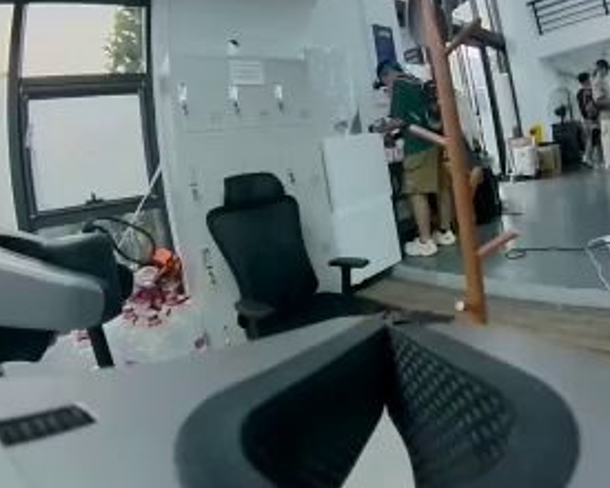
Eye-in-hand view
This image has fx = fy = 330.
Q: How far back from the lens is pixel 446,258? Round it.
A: Approximately 2.4 m.
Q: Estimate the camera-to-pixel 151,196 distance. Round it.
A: Approximately 2.5 m.
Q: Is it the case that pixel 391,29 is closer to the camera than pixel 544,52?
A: Yes.
